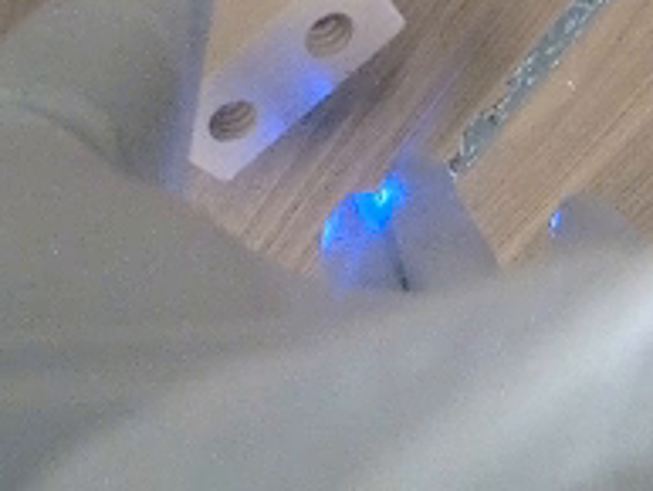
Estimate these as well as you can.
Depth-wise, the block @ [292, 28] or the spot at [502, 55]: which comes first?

the block @ [292, 28]

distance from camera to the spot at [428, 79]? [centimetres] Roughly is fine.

approximately 25 centimetres

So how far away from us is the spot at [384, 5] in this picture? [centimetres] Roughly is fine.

approximately 17 centimetres

